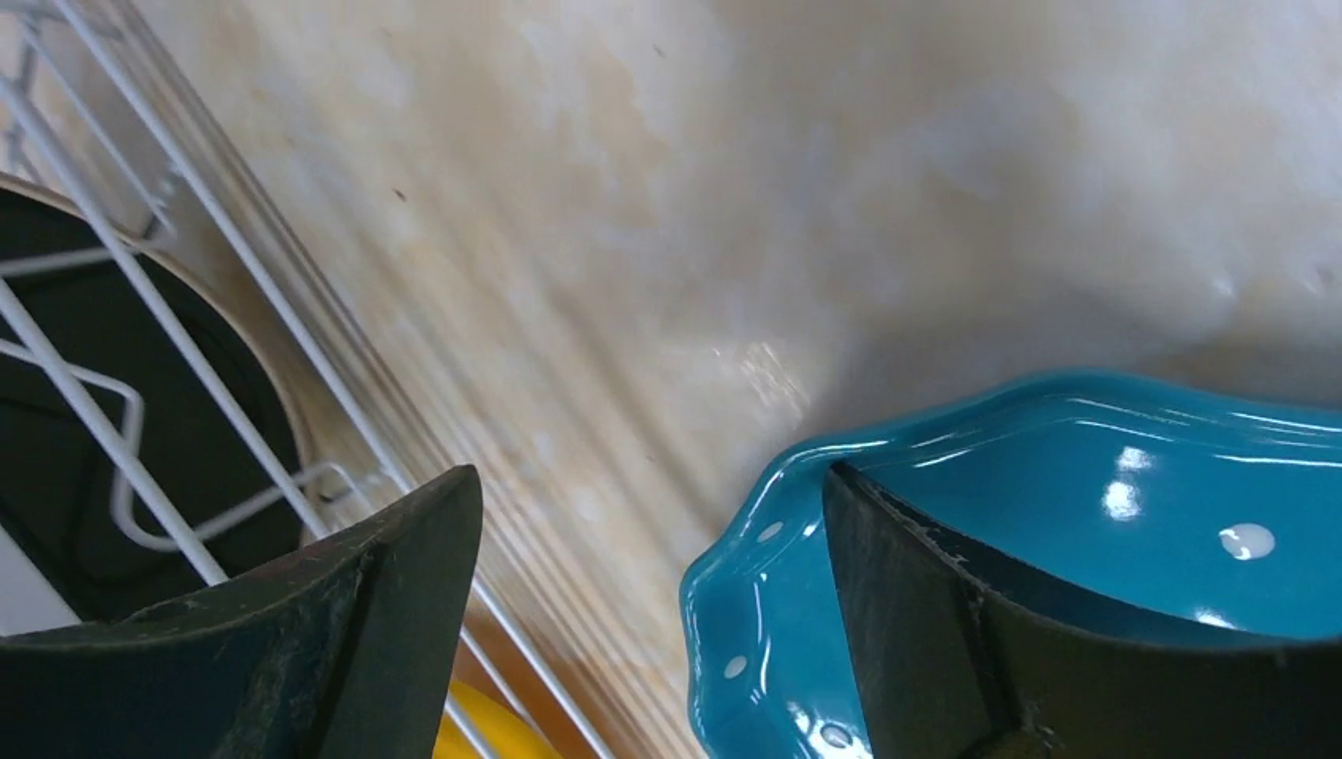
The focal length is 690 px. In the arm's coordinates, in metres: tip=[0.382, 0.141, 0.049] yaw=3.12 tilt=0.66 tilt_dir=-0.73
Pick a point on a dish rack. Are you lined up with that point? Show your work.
Dish rack: pixel (100, 71)
Where the gripper would land if it went straight down: (717, 419)
Error right in the image ≈ -0.240 m
Error up in the image ≈ 0.076 m
Image right, in the arm's axes = (cos(yaw), sin(yaw)) = (cos(3.12), sin(3.12)) = (-1.000, 0.022)
Image up, in the arm's axes = (-sin(yaw), cos(yaw)) = (-0.022, -1.000)
Move = error right × image right + error up × image up = -0.240 × (-1.000, 0.022) + 0.076 × (-0.022, -1.000) = (0.238, -0.081) m
New position = tip + move = (0.382, 0.141) + (0.238, -0.081) = (0.620, 0.060) m
Distance to move = √(0.238² + (-0.081)²) = 0.251 m
Lined up (within 0.02 m)? 0.251 ≥ 0.02, so no
